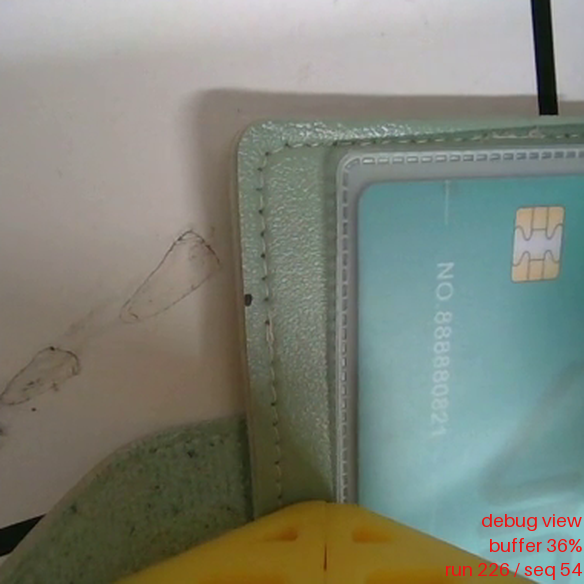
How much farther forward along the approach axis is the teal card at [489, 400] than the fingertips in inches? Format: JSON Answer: {"estimate_in": 0.3}
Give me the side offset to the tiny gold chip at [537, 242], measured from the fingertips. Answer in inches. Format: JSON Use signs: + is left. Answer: {"left_in": -1.2}
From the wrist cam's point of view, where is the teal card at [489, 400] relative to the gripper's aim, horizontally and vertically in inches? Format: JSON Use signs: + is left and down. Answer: {"left_in": -1.0, "down_in": -0.7}
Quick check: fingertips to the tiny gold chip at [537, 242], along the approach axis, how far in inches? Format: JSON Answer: {"estimate_in": 0.6}
